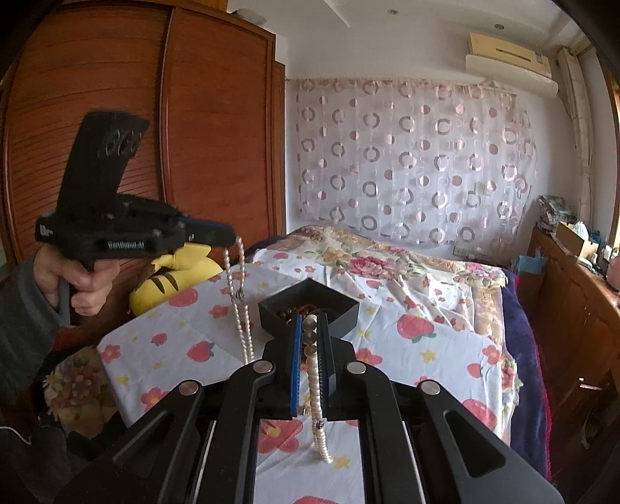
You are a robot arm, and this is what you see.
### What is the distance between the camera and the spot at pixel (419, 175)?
1.79 m

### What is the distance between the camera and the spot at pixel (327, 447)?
0.22 m

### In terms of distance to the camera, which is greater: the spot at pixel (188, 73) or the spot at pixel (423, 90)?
the spot at pixel (423, 90)

